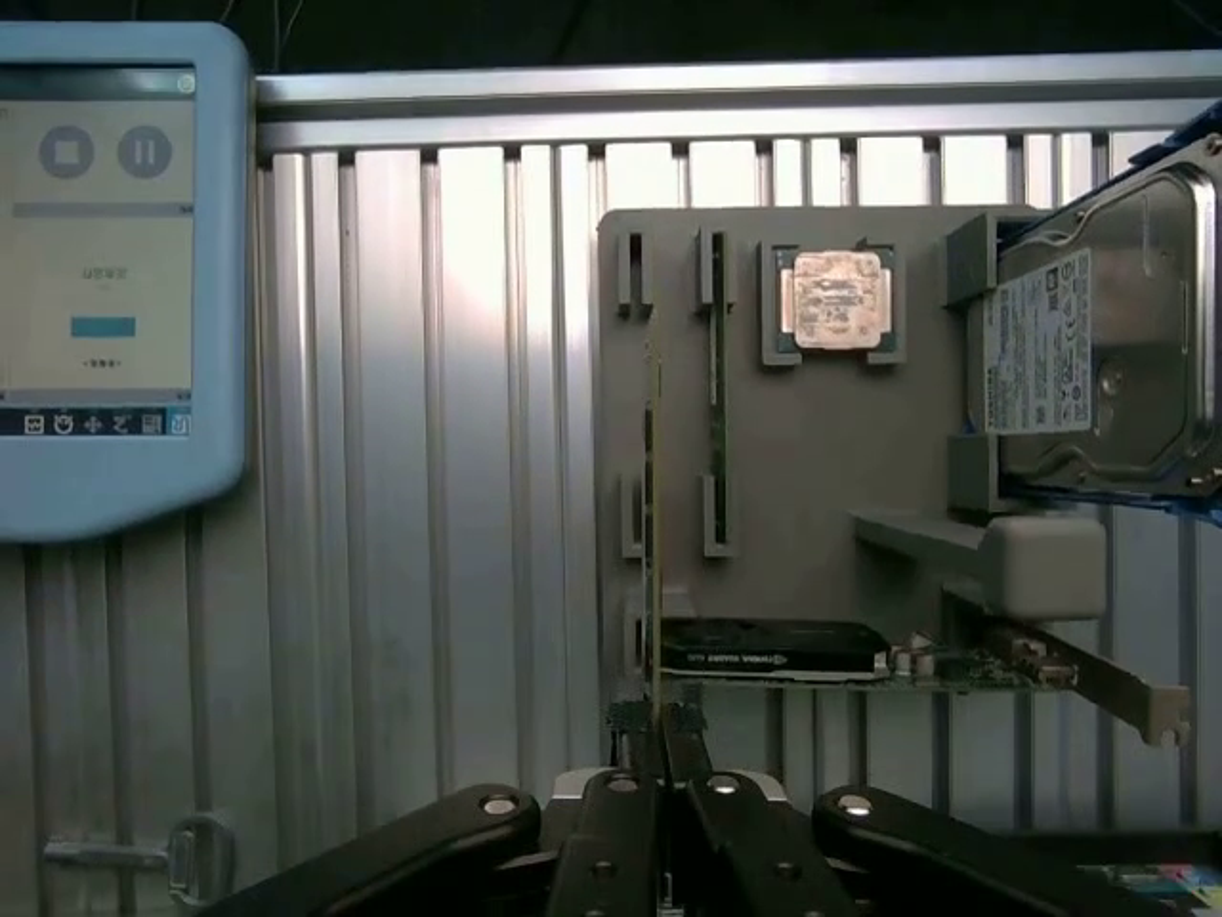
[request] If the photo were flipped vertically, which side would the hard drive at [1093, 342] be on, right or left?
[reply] right
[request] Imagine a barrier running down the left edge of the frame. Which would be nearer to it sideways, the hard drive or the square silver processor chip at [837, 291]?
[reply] the square silver processor chip
